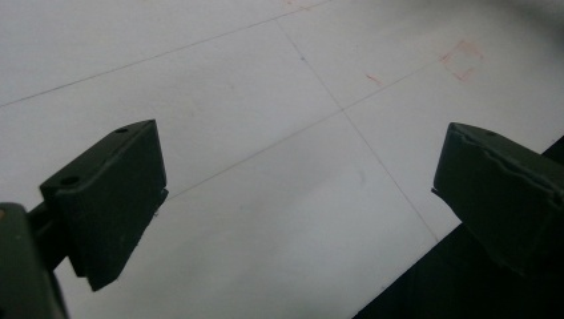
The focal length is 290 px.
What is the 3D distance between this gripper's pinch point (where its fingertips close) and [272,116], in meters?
0.089

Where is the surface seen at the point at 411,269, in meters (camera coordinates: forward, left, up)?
(0.174, -0.078, -0.066)

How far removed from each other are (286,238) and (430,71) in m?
0.186

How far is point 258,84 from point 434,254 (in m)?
0.159

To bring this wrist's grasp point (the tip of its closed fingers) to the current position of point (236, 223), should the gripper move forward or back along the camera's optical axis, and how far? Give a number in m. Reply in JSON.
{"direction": "forward", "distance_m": 0.054}

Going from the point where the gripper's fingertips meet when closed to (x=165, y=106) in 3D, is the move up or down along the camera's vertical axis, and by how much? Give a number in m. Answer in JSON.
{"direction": "up", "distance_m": 0.028}

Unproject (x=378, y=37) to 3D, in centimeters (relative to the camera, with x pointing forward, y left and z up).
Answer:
(24.1, -8.1, 10.2)

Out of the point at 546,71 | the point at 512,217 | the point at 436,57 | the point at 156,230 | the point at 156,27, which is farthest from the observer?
the point at 546,71

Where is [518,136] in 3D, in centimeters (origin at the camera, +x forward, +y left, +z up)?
(23.3, -19.2, 1.9)

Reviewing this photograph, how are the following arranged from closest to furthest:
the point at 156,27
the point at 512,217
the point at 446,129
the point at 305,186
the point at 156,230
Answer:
the point at 512,217 → the point at 156,230 → the point at 305,186 → the point at 156,27 → the point at 446,129

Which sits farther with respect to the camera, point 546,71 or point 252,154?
point 546,71

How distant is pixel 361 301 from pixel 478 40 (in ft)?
0.848

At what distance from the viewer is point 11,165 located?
149 millimetres

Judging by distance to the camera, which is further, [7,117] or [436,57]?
[436,57]

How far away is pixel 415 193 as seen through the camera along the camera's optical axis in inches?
7.63

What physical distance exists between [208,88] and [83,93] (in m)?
0.073

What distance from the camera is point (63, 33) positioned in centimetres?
18.3

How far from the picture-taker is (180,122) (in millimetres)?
177

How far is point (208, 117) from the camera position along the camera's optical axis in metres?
0.182

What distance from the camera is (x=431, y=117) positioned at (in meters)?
0.221

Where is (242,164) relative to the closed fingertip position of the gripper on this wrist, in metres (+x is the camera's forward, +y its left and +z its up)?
(0.068, 0.029, -0.007)

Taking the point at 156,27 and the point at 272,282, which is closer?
the point at 272,282

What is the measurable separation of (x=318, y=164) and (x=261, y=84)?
68 mm

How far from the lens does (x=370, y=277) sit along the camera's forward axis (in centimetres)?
16.7

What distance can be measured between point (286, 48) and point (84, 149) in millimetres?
149

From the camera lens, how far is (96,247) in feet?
0.204

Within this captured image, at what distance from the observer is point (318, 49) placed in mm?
222
